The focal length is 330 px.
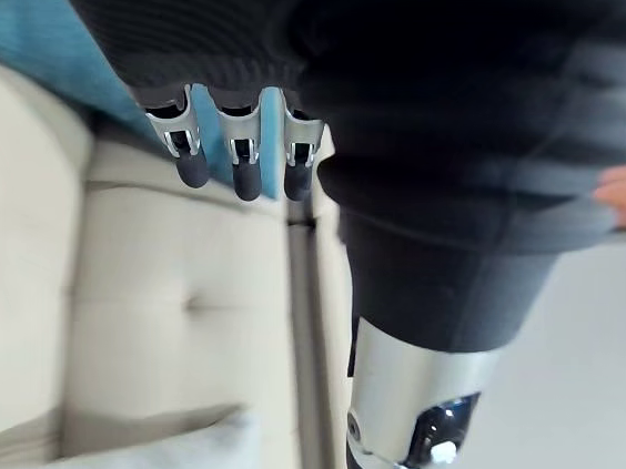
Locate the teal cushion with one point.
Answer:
[50,68]

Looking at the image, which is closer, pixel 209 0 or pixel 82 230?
pixel 209 0

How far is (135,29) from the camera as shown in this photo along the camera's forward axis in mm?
77

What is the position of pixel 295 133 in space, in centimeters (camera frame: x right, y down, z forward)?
(-0.8, -4.5, 15.1)

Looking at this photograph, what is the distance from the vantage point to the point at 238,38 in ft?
0.231

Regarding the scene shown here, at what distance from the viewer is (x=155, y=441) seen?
1.317 ft

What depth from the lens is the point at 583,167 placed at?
4.9 centimetres

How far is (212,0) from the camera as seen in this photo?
0.061 meters

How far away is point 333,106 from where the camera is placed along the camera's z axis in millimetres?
65

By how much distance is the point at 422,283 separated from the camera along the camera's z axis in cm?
6.1

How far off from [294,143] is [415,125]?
0.115m

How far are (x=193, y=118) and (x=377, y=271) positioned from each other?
0.387 ft

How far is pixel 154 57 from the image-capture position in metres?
0.084

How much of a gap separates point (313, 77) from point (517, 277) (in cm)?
5.0

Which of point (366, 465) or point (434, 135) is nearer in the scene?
point (434, 135)

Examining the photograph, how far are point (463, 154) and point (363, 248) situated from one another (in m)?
0.028

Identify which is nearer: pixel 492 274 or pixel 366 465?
pixel 492 274

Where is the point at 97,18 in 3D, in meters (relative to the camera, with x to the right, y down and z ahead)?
(-0.049, -0.049, 0.077)
